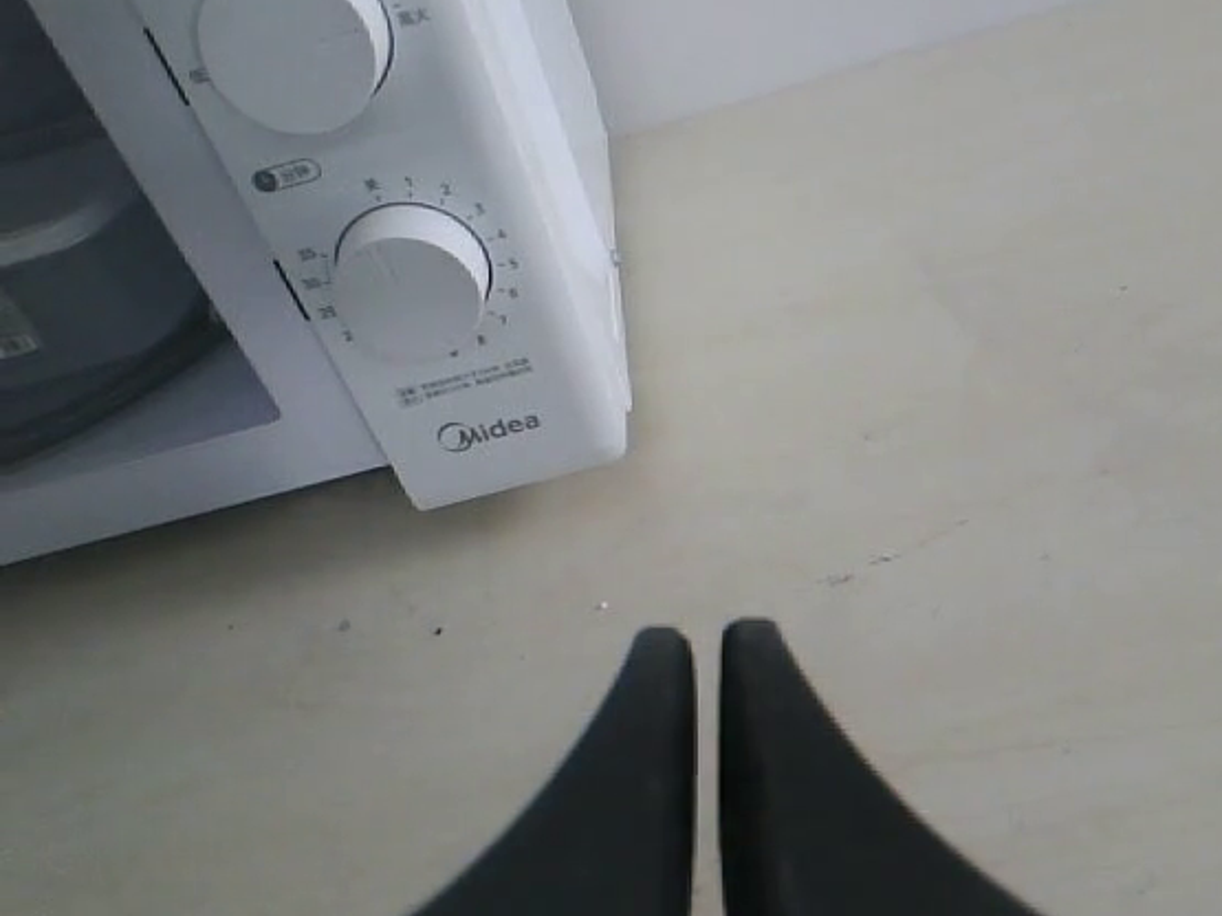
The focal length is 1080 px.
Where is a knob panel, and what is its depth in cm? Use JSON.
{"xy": [408, 278], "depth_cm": 31.8}
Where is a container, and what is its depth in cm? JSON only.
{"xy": [69, 304], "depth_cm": 43.4}
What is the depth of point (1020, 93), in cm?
56.8
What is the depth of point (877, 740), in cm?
29.2
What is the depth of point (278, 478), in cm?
42.0
